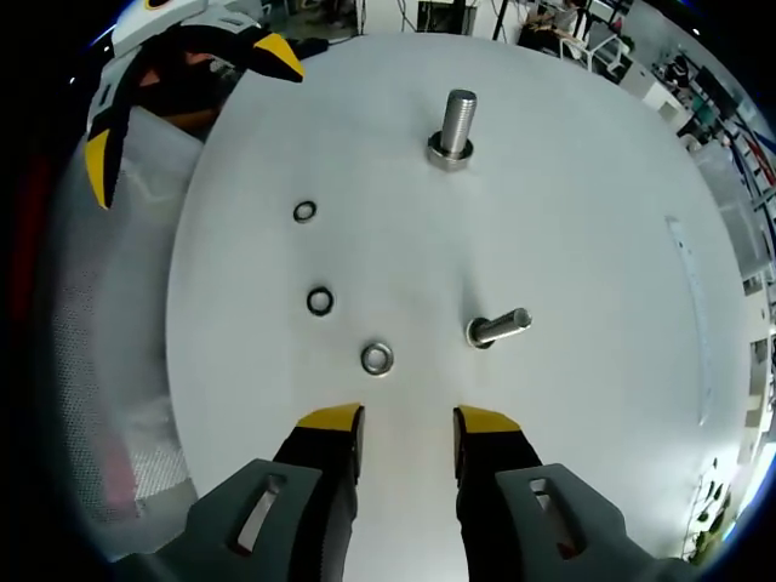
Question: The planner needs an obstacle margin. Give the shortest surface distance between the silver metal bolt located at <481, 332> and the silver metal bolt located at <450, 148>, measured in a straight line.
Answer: 4 inches

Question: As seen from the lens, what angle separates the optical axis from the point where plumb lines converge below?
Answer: 16 degrees

